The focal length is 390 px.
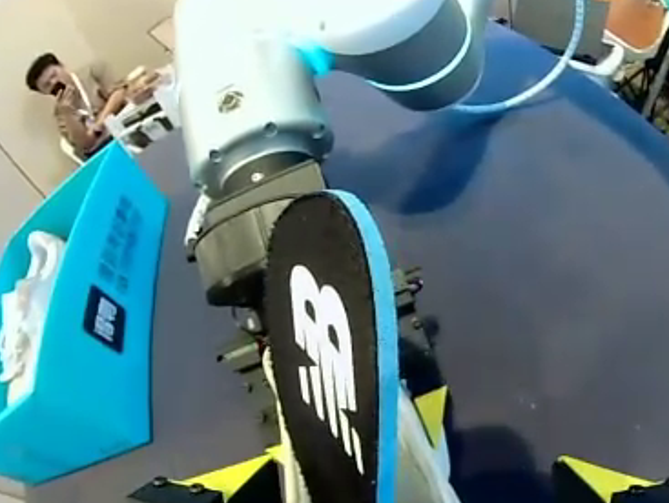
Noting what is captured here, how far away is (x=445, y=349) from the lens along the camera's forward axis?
0.27 metres

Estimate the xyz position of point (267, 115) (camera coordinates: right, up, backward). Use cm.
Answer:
(-4.1, 7.7, -20.9)

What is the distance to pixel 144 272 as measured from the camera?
0.43 meters

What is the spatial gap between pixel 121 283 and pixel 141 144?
1323 millimetres

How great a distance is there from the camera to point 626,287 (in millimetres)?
241

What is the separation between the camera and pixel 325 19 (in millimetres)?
216

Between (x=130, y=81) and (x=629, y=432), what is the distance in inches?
74.05

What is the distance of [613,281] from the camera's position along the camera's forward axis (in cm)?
24.8

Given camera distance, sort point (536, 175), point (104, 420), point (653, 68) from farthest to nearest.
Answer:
point (653, 68), point (536, 175), point (104, 420)

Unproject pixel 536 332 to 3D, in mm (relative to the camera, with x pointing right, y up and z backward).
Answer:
(147, -57, -249)

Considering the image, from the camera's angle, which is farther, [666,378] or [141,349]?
[141,349]

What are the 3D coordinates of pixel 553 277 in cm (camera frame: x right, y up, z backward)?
(17.2, -1.7, -27.0)

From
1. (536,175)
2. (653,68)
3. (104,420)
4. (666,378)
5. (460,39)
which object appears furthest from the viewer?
(653,68)

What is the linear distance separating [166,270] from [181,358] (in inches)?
5.47

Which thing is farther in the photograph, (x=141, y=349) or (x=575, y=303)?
(x=141, y=349)

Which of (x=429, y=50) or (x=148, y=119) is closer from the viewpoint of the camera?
(x=429, y=50)

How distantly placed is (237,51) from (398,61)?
106 mm

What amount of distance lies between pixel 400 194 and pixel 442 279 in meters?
0.12

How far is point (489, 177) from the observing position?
36.1 centimetres

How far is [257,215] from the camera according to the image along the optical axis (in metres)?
0.16

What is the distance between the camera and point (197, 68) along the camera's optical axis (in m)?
0.23

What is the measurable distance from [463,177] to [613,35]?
1.41 metres

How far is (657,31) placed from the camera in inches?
37.76
